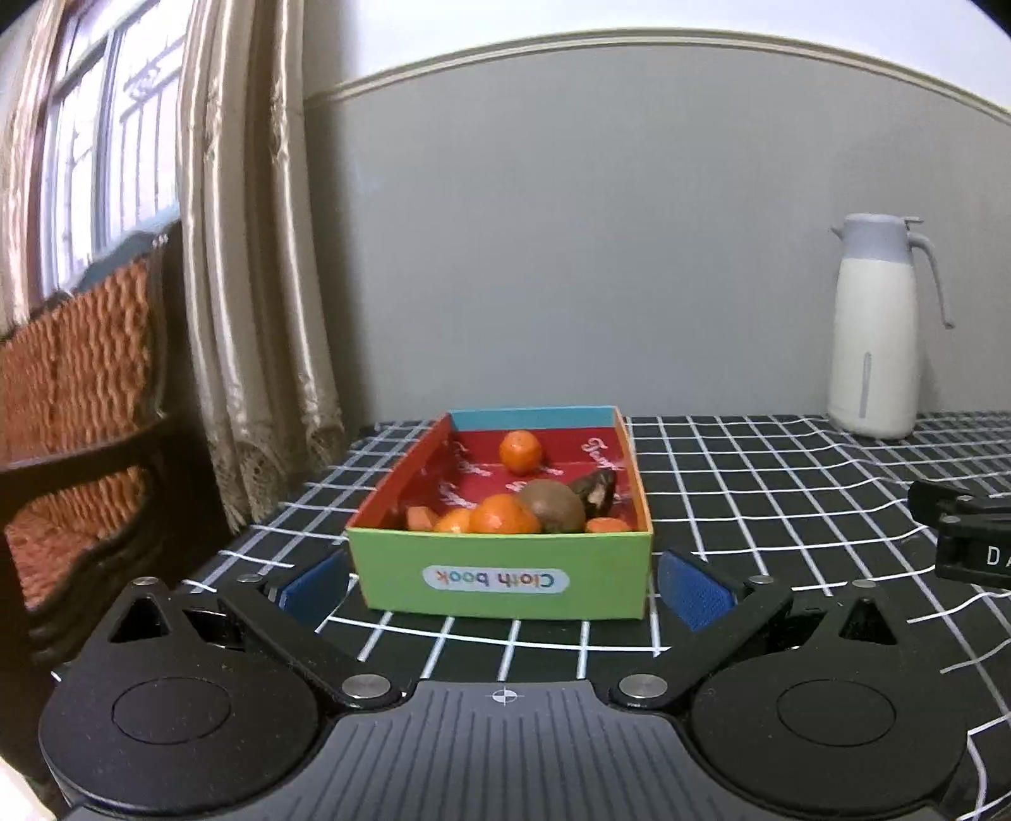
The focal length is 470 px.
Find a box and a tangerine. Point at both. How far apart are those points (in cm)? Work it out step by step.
Box: at (581, 577), depth ≈ 23.3 cm
Tangerine: at (500, 514), depth ≈ 26.4 cm
Difference in the image plane ≈ 5.0 cm
Depth difference = 26.4 - 23.3 = 3.1 cm
Distance = √(difference in the image plane² + depth difference²) = √(5.0² + 3.1²) = 5.9 cm
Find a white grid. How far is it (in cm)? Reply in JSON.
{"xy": [851, 472], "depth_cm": 37.0}
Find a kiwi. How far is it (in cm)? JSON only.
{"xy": [560, 511], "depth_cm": 29.6}
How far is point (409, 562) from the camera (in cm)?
24.6
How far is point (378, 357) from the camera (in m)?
0.700
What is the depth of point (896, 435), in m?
0.419
